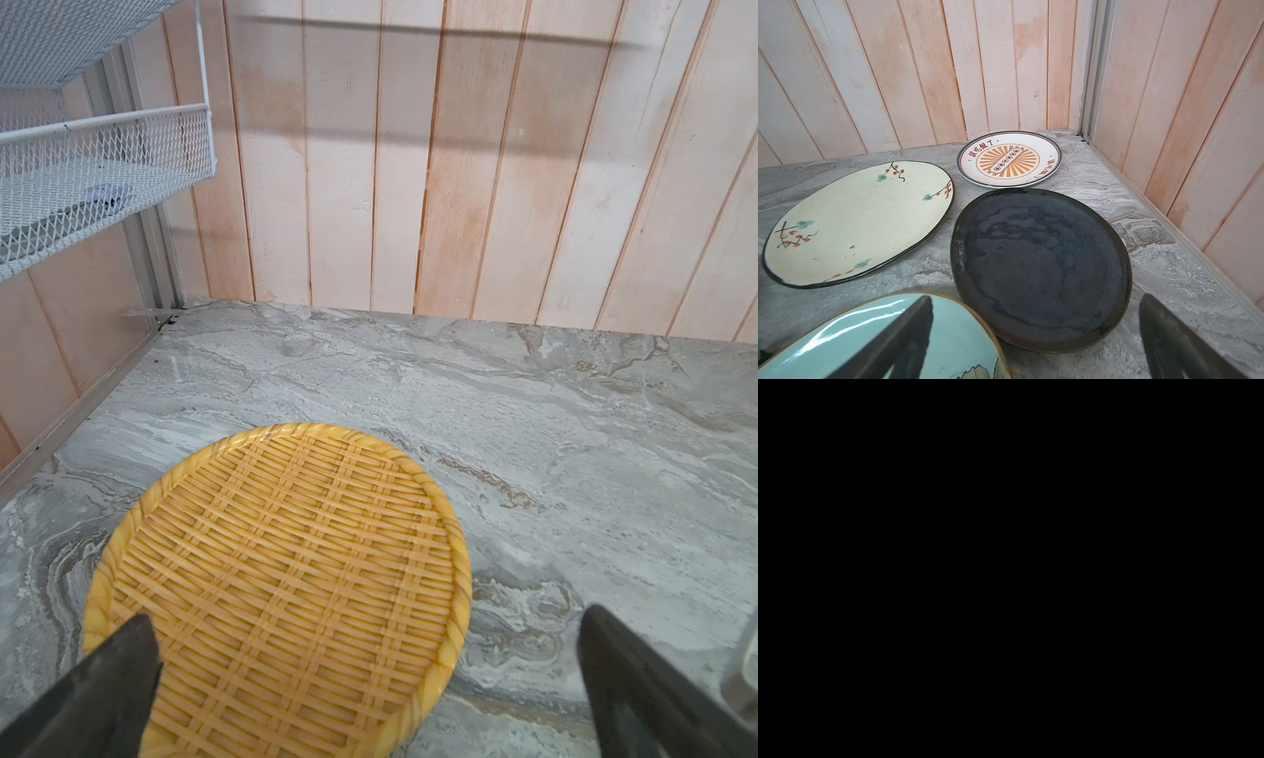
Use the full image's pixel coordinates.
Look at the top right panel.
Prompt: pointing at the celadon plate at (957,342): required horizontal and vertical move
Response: Left by 2.2 inches, down by 3.2 inches.

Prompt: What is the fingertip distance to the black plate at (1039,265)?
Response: 5.1 inches.

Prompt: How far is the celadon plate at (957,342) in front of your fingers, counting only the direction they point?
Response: 1.3 inches.

